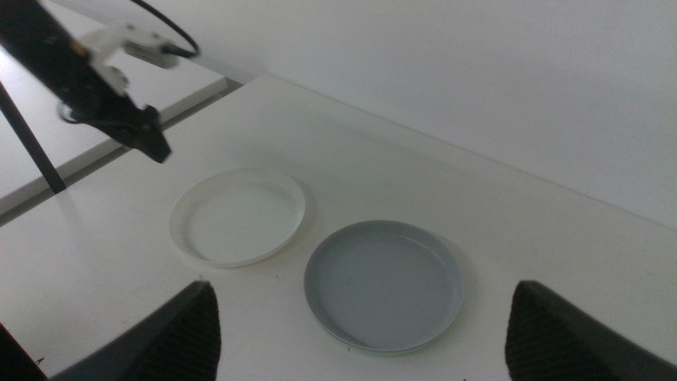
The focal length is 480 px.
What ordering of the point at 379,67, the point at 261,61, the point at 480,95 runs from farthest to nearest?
the point at 261,61, the point at 379,67, the point at 480,95

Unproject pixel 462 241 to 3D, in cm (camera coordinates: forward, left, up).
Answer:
(61.1, -16.8, -6.2)

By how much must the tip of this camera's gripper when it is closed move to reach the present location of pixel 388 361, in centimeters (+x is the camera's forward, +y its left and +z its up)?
(37.5, -5.2, -14.2)

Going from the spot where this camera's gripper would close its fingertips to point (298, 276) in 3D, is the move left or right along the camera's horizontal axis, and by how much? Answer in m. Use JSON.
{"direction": "left", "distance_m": 0.047}

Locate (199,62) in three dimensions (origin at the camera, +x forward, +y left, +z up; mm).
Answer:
(1097, 302, 297)

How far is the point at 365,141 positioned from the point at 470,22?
0.241 metres

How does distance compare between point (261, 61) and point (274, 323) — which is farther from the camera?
point (261, 61)

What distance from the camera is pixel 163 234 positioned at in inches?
25.36

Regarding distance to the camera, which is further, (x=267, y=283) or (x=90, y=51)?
(x=267, y=283)

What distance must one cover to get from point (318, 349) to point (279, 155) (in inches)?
13.69

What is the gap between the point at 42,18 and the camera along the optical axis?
0.422m

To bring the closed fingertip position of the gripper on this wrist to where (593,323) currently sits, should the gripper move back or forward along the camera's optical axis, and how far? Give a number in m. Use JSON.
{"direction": "back", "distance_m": 0.025}

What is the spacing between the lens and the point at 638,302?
534mm

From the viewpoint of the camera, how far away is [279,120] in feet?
2.749

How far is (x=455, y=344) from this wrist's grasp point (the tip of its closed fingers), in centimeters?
42.5

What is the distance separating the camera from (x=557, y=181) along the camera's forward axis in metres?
0.673

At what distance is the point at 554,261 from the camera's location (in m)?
0.581

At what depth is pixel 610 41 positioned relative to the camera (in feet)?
1.745

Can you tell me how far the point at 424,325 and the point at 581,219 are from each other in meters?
0.273

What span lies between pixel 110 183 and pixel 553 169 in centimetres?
64.8

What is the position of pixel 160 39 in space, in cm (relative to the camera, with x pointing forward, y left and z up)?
(53.9, 19.2, 17.2)

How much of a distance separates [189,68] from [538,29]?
2.225ft

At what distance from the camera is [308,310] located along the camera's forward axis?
544 millimetres

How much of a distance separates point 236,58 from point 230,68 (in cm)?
4.0

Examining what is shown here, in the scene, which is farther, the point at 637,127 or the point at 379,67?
the point at 379,67

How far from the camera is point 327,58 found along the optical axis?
830 mm

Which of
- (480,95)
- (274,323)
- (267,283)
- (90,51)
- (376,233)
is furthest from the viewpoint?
(480,95)
